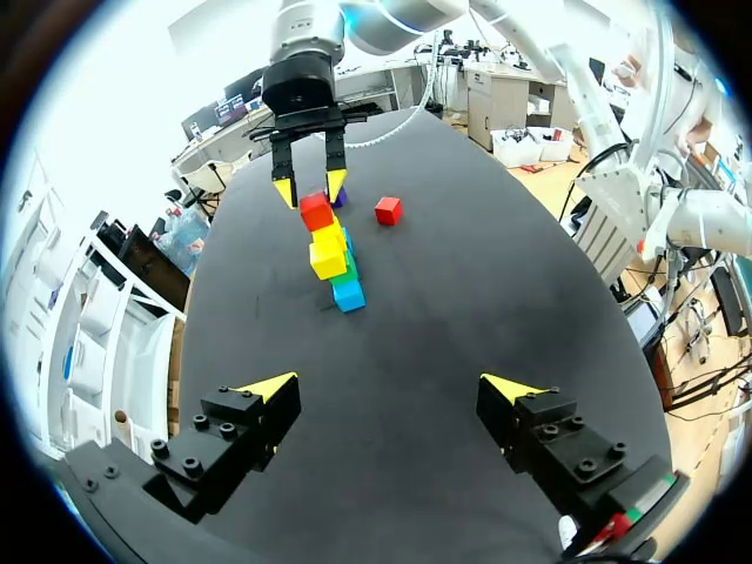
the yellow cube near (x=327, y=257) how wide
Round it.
3 cm

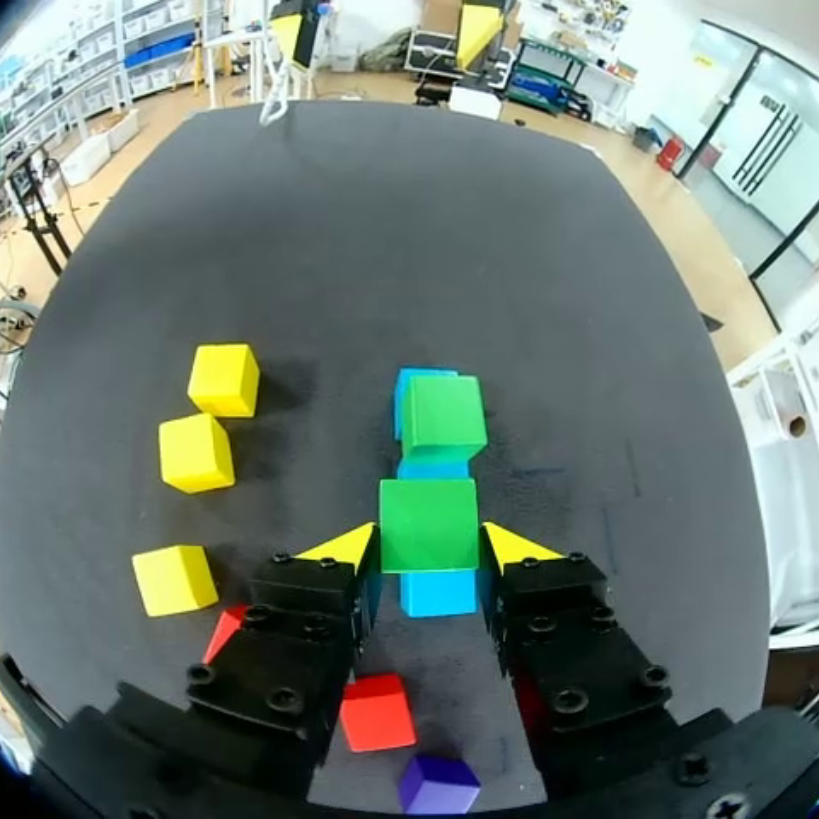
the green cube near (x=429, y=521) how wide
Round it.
3 cm

